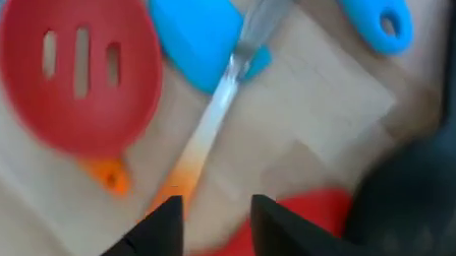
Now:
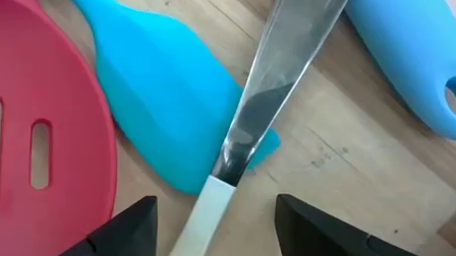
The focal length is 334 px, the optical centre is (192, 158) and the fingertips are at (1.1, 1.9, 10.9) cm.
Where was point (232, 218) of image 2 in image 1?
[236, 113]
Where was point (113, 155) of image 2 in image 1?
[159, 72]
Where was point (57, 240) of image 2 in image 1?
[122, 124]
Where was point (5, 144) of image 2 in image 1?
[92, 57]
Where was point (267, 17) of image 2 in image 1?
out of view
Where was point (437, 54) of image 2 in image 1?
out of view
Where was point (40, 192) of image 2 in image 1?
[112, 89]
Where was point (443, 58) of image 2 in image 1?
out of view
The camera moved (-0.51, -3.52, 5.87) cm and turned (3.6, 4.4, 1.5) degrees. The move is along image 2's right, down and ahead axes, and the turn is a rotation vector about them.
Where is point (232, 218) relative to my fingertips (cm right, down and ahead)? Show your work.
Match in image 1: (236, 113)
Lens distortion: small
With the camera's turn undone = (236, 113) rotated by (-3.6, -4.4, -1.5) degrees = (209, 134)
Disparity in y = 134 - 218 = -84 px
Pixels from centre = 134 - 158 = -24 px
Depth = (focal length * move down - pixels from centre * move ahead) / disparity = (334 * (-3.52) - (-24) * 5.87) / (-84) = (-1175.68 - (-140.88)) / (-84) = -1034.8 / (-84) = 12.3 cm
Right of the camera = (x - centre x) * depth / focal length = (232 - 192) * 12.3 / 334 = 1.5 cm
Down from the camera = (y - centre y) * depth / focal length = (218 - 158) * 12.3 / 334 = 2.2 cm
Offset = (right, down, depth) - fingertips = (1.5, 2.2, 12.3) - (1.1, 1.9, 10.9) = (0.4, 0.3, 1.4) cm
Would the fingertips close on that exact spot? maybe
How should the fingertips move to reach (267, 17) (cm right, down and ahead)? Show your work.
Match in image 1: out of view, so can't triangulate
Depth ~ 11.2 cm
Right of the camera = (x - centre x) * depth / focal length = (267 - 192) * 11.2 / 334 = 2.5 cm
Down from the camera = (y - centre y) * depth / focal length = (17 - 158) * 11.2 / 334 = -4.7 cm
Offset = (right, down, depth) - fingertips = (2.5, -4.7, 11.2) - (1.1, 1.9, 10.9) = (1.4, -6.6, 0.3) cm
Would the fingertips close on that exact spot? no
